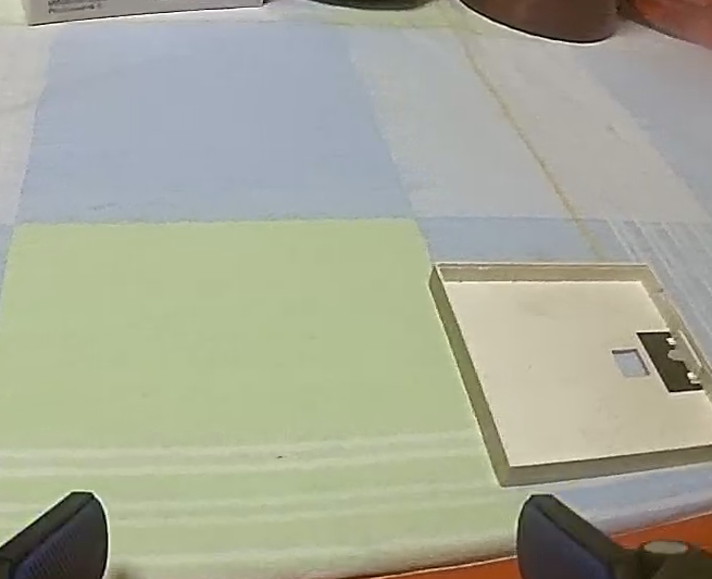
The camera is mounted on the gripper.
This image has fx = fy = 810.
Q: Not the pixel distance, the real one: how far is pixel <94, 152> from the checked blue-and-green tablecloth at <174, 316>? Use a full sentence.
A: The straight-line distance between pixel <94, 152> and the checked blue-and-green tablecloth at <174, 316> is 96 millimetres.
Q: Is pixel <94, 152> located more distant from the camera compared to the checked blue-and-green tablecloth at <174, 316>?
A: Yep
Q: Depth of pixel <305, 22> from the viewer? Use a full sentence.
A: The z-distance from the camera to pixel <305, 22> is 421 millimetres.
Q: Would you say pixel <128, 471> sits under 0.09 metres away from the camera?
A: Nope
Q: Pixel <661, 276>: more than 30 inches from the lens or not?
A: Nope
